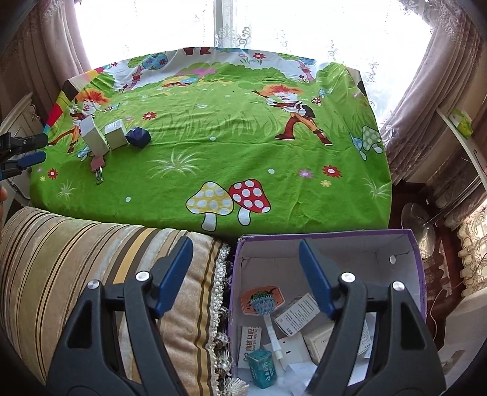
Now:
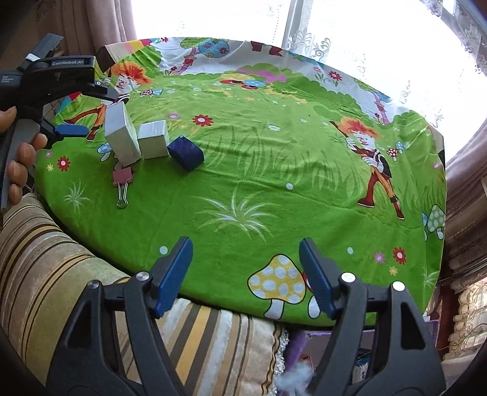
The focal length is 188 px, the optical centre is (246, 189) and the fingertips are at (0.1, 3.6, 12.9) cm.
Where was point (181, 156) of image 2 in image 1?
[135, 139]
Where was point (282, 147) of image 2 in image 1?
[208, 116]
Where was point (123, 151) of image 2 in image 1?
[96, 147]
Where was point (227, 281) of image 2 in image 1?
[171, 207]
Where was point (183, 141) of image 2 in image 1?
[136, 129]
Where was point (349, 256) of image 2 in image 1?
[271, 175]
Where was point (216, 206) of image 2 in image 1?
[161, 163]
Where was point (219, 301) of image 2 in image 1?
[166, 222]
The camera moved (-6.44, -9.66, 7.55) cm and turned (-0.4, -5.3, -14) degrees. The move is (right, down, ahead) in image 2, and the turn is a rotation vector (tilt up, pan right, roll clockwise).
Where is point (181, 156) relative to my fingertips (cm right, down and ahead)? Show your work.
In image 1: (135, 139)
Lens distortion: too large to triangulate
Estimated depth ≈ 23.4 cm
Right of the camera ≈ -8.6 cm
Down from the camera ≈ -4.3 cm
Offset = (right, down, depth) − fingertips = (-8.6, -4.3, 23.4) − (0.1, 3.6, 12.9) = (-8.7, -7.9, 10.5) cm
If I closed now, would that point be between the fingertips? no
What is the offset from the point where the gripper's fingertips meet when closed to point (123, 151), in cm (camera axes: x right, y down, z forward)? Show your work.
In image 1: (96, 147)
Lens distortion: too large to triangulate
Estimated depth ≈ 21.7 cm
Right of the camera ≈ -17.2 cm
Down from the camera ≈ -5.2 cm
Offset = (right, down, depth) − fingertips = (-17.2, -5.2, 21.7) − (0.1, 3.6, 12.9) = (-17.3, -8.8, 8.8) cm
If I closed now, would that point be between the fingertips? no
